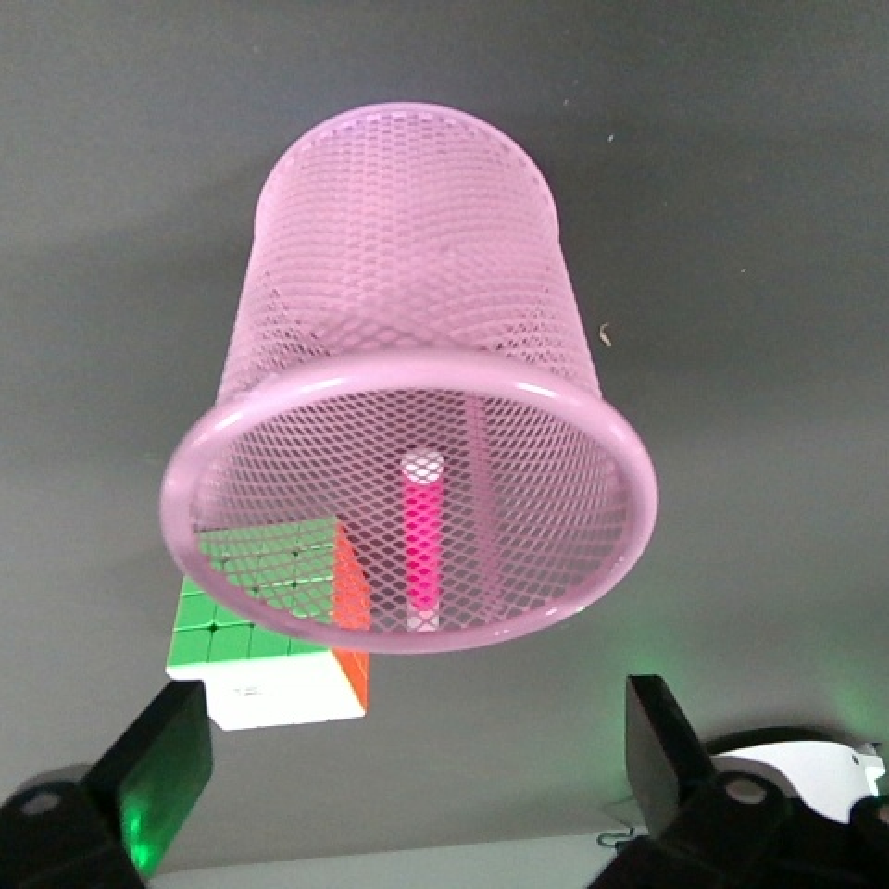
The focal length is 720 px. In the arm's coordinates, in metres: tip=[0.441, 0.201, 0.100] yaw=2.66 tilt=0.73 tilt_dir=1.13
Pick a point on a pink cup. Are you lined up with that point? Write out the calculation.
Pink cup: pixel (406, 223)
Where the gripper would land if lowered vertically: (417, 403)
Offset right in the picture ≈ 0.003 m
Offset up in the picture ≈ 0.095 m
Picture right, in the arm's axes = (cos(yaw), sin(yaw)) = (cos(2.66), sin(2.66)) = (-0.886, 0.463)
Picture up, in the arm's axes = (-sin(yaw), cos(yaw)) = (-0.463, -0.886)
Move = offset right · picture right + offset up · picture up = 0.003 · (-0.886, 0.463) + 0.095 · (-0.463, -0.886) = (-0.047, -0.083) m
New position = tip + move = (0.441, 0.201) + (-0.047, -0.083) = (0.394, 0.118) m
Distance to move = √((-0.047)² + (-0.083)²) = 0.095 m
Lined up (within 0.02 m)? 0.095 ≥ 0.02, so no
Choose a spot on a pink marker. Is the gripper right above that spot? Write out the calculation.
Pink marker: pixel (419, 538)
Where the gripper would land if lowered vertically: (417, 403)
Offset right in the picture ≈ 0.001 m
Offset up in the picture ≈ 0.017 m (as if seen from straight overhead; perspective puts the point's pixel below the landing spot)
Picture right, in the arm's axes = (cos(yaw), sin(yaw)) = (cos(2.66), sin(2.66)) = (-0.886, 0.463)
Picture up, in the arm's axes = (-sin(yaw), cos(yaw)) = (-0.463, -0.886)
Move = offset right · picture right + offset up · picture up = 0.001 · (-0.886, 0.463) + 0.017 · (-0.463, -0.886) = (-0.009, -0.015) m
New position = tip + move = (0.441, 0.201) + (-0.009, -0.015) = (0.432, 0.186) m
Distance to move = √((-0.009)² + (-0.015)²) = 0.017 m
Lined up (within 0.02 m)? 0.017 < 0.02, so yes
